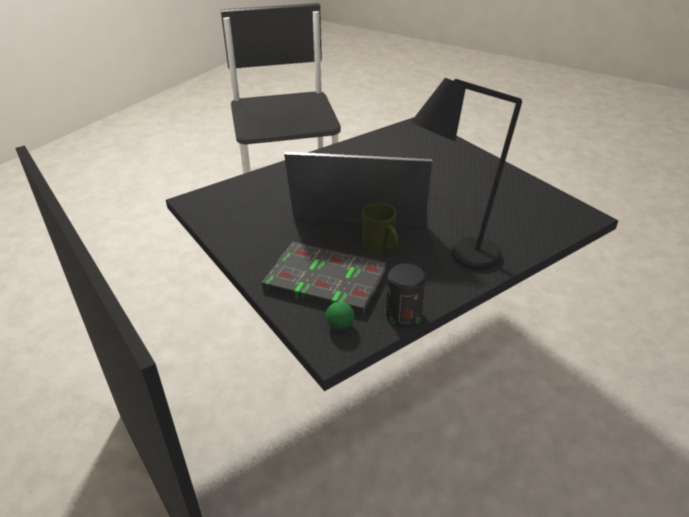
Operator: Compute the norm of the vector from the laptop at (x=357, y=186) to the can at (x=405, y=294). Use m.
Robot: 0.36 m
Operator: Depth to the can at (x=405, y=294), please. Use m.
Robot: 1.12 m
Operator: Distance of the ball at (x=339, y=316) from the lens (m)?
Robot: 1.13 m
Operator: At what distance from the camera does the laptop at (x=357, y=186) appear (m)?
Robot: 1.37 m
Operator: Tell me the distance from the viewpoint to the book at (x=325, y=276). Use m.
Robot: 1.27 m
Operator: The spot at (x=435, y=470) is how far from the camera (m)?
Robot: 1.71 m
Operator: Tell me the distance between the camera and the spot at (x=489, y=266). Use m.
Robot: 1.31 m
